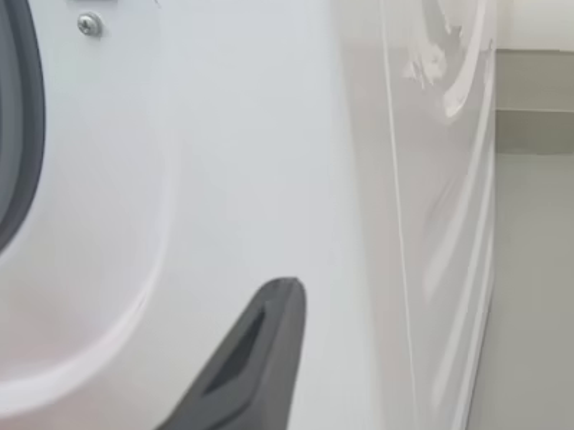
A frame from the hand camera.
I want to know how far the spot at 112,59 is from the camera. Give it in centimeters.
Depth: 26.7 cm.
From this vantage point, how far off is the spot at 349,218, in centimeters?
24.8 cm or so.
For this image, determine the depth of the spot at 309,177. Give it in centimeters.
Depth: 24.3 cm.
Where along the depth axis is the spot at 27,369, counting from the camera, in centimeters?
The depth is 39.2 cm.
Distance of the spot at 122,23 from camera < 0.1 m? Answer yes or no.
no
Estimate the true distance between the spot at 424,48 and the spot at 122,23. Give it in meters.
Estimated: 0.128 m.
